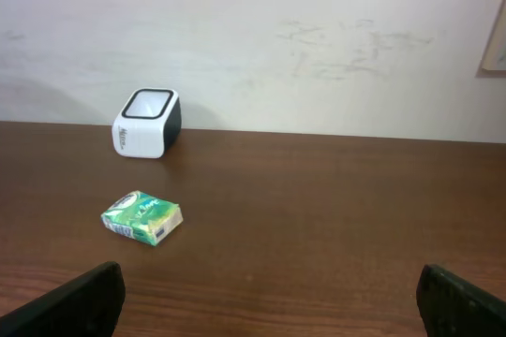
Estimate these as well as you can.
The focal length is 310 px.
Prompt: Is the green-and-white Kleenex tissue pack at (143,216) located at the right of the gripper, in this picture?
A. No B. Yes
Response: A

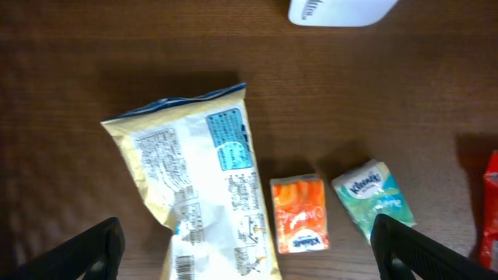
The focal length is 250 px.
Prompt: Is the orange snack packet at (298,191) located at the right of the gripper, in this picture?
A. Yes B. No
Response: A

